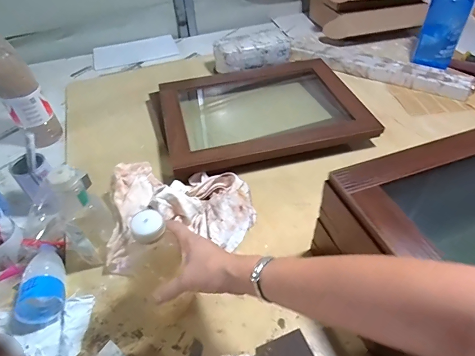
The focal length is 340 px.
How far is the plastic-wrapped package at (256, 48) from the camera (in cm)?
101.6
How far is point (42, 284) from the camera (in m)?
0.526
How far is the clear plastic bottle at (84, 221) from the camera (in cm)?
54.9
